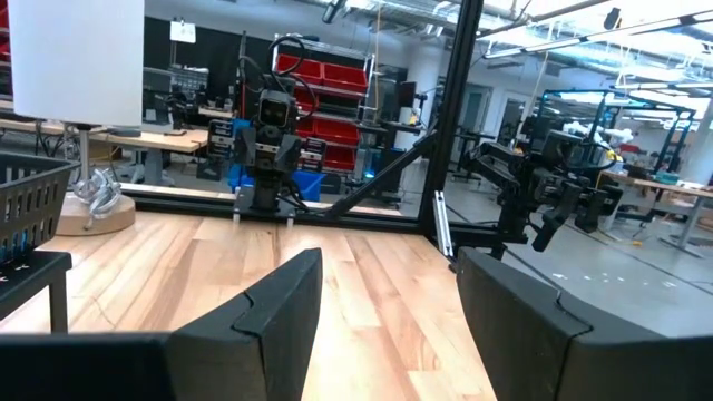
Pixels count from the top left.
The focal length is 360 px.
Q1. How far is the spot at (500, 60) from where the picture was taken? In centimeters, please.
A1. Approximately 507.9 cm

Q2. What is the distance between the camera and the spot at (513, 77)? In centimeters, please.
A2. Approximately 511.1 cm

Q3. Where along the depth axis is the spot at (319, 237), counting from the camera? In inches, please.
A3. Approximately 27.9 in

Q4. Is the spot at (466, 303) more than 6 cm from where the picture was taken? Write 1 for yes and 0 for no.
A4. 1

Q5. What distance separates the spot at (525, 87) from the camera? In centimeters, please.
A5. Approximately 513.1 cm

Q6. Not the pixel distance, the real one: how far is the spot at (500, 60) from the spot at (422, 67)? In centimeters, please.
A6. Approximately 119.4 cm

